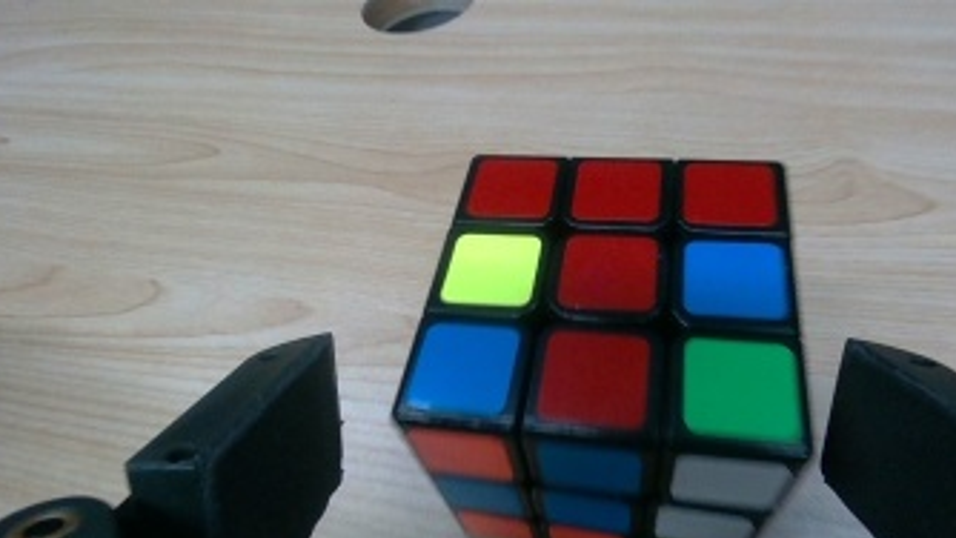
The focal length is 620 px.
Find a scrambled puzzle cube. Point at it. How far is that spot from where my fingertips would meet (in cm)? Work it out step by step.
Where the fingertips would meet: at (568, 390), depth ≈ 11.2 cm
Scrambled puzzle cube: at (602, 402), depth ≈ 7.4 cm
Forward = object depth - fingertip depth = 7.4 - 11.2 = -3.8 cm
Right of the fingertips ≈ 0.1 cm
Down from the fingertips ≈ -0.1 cm
Distance = sqrt(forward^2 + right^2 + down^2) = sqrt((-3.8)^2 + 0.1^2 + (-0.1)^2) = 3.8 cm
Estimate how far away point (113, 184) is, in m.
0.22
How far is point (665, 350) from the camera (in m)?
0.08
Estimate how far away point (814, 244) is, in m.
0.17
